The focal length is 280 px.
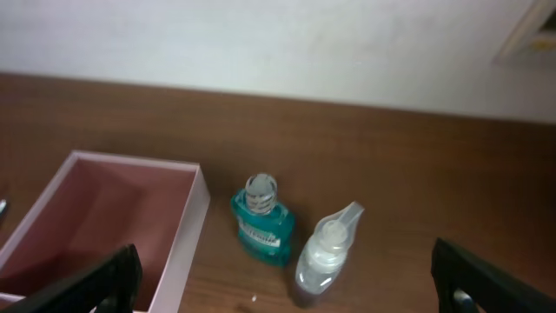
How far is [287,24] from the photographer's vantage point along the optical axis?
0.503m

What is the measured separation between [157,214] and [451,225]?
1.539 ft

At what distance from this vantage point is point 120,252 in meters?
0.084

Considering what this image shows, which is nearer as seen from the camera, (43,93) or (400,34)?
(400,34)

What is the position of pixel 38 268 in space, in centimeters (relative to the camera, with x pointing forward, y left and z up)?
(36.9, 31.3, -14.9)

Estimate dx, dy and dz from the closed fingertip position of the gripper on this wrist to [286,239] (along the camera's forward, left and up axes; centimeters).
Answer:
(24.0, -1.3, -6.5)

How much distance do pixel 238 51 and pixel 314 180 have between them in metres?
0.294

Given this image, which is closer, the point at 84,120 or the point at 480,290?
the point at 480,290

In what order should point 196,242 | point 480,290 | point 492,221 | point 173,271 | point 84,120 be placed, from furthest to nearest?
point 84,120 > point 492,221 > point 196,242 > point 173,271 > point 480,290

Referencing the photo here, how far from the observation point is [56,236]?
393mm

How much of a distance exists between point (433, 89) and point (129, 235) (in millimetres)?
617

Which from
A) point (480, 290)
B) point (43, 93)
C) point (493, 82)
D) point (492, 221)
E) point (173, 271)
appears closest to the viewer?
point (480, 290)

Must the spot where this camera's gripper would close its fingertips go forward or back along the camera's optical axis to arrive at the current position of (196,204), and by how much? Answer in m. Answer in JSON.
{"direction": "forward", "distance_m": 0.304}

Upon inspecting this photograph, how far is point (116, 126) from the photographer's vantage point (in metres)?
0.571

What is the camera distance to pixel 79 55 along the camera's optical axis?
0.614 metres

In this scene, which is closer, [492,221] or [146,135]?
[492,221]

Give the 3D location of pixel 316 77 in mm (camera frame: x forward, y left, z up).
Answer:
(583, -85, 161)

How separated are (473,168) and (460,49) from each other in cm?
21.6

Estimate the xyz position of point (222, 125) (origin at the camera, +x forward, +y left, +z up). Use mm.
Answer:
(574, 107, 61)

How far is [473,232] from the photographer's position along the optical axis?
0.440 metres

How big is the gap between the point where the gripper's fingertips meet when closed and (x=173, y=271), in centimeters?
28.7

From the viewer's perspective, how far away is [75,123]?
22.60 inches

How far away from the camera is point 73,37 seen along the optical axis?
22.83 inches

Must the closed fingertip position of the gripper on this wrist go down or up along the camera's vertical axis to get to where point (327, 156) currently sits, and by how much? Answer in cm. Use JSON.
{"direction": "up", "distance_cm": 3.4}

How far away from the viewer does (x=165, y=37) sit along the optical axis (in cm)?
55.4

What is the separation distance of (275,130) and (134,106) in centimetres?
31.3

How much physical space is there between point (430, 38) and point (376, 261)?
38.8 cm
